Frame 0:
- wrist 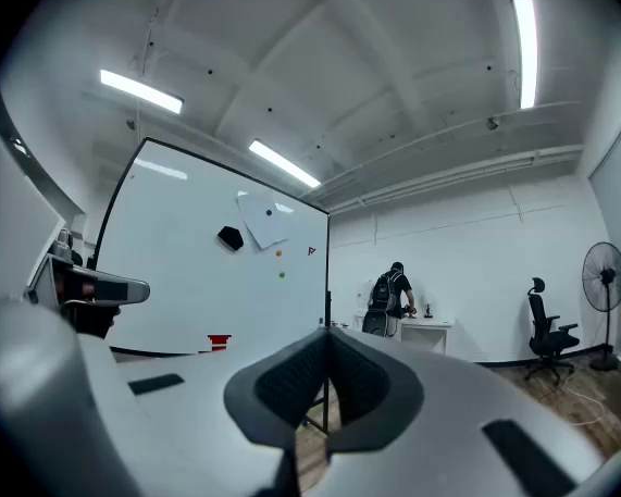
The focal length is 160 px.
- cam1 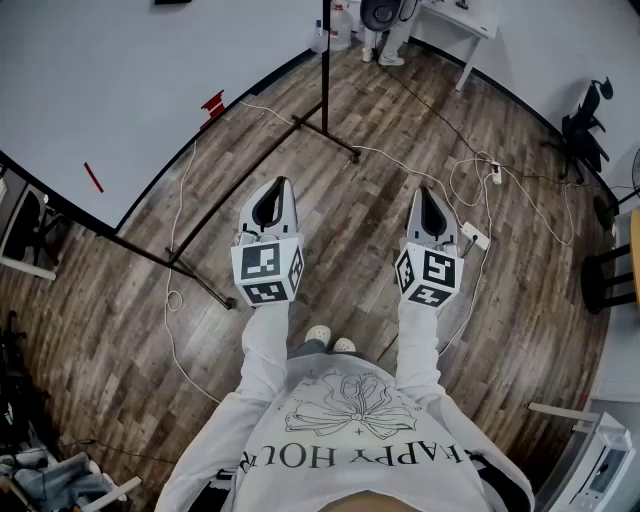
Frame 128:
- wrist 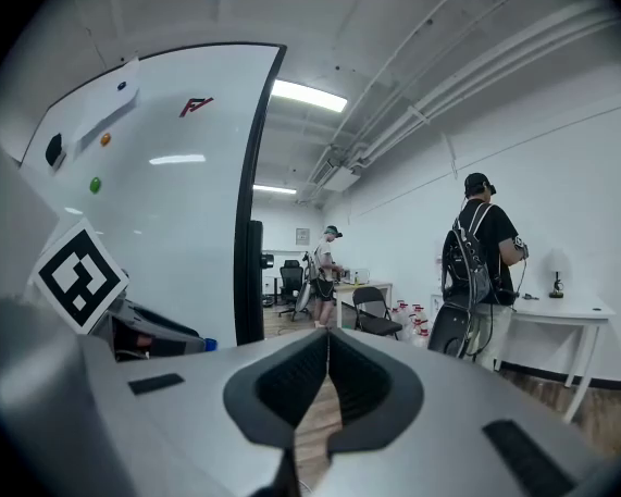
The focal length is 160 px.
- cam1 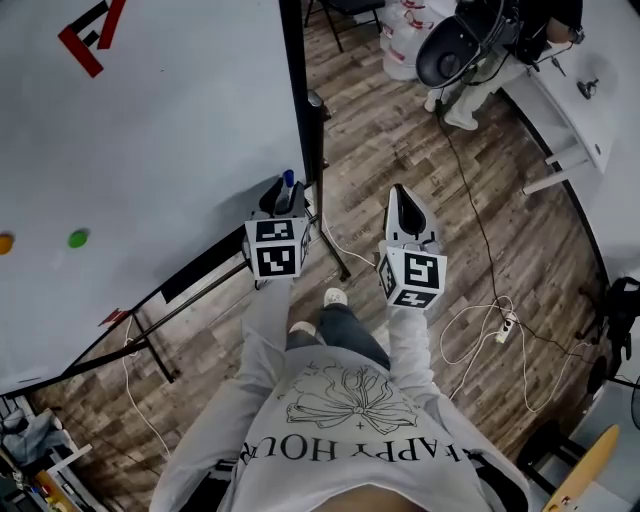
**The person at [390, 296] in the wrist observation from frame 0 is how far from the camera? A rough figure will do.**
1.9 metres or so.

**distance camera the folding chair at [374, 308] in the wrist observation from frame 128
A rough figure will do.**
Maybe 2.5 metres.

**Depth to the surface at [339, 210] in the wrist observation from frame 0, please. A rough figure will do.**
That's 3.4 metres.

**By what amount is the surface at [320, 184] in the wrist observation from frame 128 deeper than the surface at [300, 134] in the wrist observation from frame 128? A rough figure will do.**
Close to 1.2 metres.

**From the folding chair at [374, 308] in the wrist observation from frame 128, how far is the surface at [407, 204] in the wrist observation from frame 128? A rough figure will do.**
Looks like 1.7 metres.

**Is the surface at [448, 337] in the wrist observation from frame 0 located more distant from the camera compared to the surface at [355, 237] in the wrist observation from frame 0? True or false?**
False.

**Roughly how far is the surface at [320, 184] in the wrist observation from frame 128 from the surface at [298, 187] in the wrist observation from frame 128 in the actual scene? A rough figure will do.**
I get 0.9 metres.

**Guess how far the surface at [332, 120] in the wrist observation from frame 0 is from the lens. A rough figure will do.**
Approximately 2.3 metres.

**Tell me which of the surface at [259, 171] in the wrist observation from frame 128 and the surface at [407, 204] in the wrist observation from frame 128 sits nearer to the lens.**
the surface at [407, 204] in the wrist observation from frame 128

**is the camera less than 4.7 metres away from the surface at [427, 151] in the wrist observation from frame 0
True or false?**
True.

